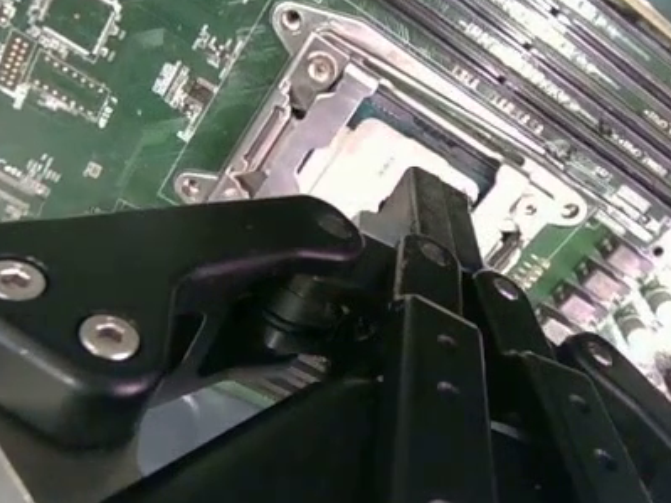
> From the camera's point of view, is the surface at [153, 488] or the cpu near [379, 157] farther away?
cpu near [379, 157]
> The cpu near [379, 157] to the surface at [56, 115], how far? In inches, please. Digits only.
3.5
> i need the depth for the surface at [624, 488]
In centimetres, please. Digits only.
7.8
